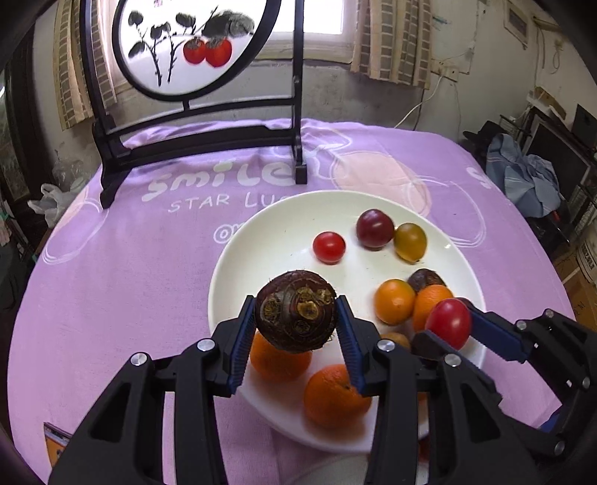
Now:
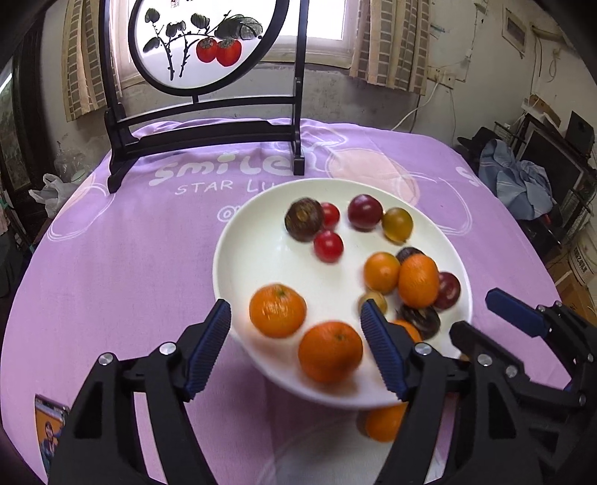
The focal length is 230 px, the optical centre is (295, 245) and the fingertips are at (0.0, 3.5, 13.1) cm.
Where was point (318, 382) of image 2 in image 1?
[324, 428]
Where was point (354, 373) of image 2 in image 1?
[362, 418]
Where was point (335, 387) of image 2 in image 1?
[342, 431]
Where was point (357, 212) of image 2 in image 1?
[366, 229]
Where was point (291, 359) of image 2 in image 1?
[296, 401]
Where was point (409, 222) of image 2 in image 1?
[423, 239]
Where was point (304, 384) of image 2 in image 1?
[310, 432]
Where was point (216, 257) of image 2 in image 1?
[213, 287]
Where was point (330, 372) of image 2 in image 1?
[336, 418]
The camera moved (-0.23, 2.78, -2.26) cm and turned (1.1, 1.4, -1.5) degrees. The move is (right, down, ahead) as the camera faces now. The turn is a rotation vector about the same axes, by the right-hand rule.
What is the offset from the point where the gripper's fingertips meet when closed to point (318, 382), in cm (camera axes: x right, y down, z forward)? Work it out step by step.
Match in image 1: (324, 428)
Lens distortion: too large to triangulate
Depth: about 13.6 cm
Right of the camera: about 1.6 cm
Down from the camera: about 9.3 cm
Offset = (right, down, depth) - fingertips = (1.6, 9.3, 13.6) - (0.0, 3.5, 13.1) = (1.6, 5.8, 0.5) cm
Between the fingers? no
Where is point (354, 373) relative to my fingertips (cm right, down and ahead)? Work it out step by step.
Match in image 1: (362, 418)
Lens distortion: too large to triangulate
Depth: about 15.3 cm
Right of the camera: about 4.6 cm
Down from the camera: about 9.8 cm
Offset = (right, down, depth) - fingertips = (4.6, 9.8, 15.3) - (0.0, 3.5, 13.1) = (4.6, 6.3, 2.2) cm
Between the fingers? no
